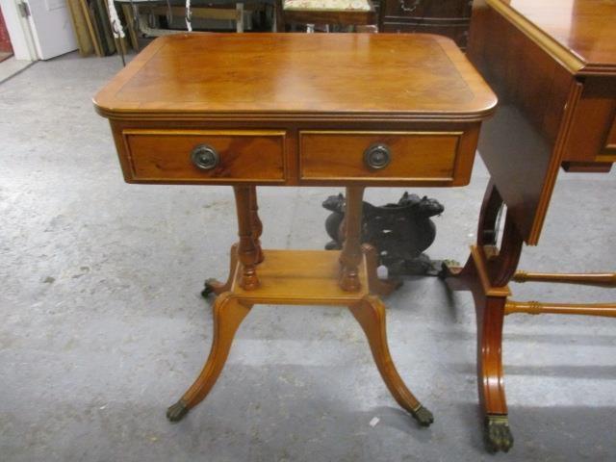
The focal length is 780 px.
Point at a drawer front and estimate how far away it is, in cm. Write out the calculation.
Location: (217, 145)
Edge pixels: (128, 153), (284, 157)
Size in pixels = sqrt((284 - 128)^2 + (157 - 153)^2) = 156 px
Real size ≈ 22.2 cm
Distance from the camera = focal length * real size / size in pixels = 780 * 22.2 / 156 = 111.0 cm
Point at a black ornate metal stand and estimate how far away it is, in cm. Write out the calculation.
Location: (393, 232)
Edge pixels: (323, 207), (431, 243)
Size in pixels = sqrt((431 - 323)^2 + (243 - 207)^2) = 114 px
Real size ≈ 25.8 cm
Distance from the camera = focal length * real size / size in pixels = 780 * 25.8 / 114 = 176.5 cm
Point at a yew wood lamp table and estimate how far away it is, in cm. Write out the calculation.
Location: (296, 143)
Edge pixels: (115, 138), (470, 166)
Size in pixels = sqrt((470 - 115)^2 + (166 - 138)^2) = 356 px
Real size ≈ 51.2 cm
Distance from the camera = focal length * real size / size in pixels = 780 * 51.2 / 356 = 112.2 cm
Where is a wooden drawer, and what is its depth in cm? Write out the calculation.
Location: (401, 158)
Edge pixels: (301, 156), (471, 160)
Size in pixels = sqrt((471 - 301)^2 + (160 - 156)^2) = 170 px
Real size ≈ 24.0 cm
Distance from the camera = focal length * real size / size in pixels = 780 * 24.0 / 170 = 110.1 cm
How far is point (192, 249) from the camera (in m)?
1.981
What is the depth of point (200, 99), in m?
1.085
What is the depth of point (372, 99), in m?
1.082
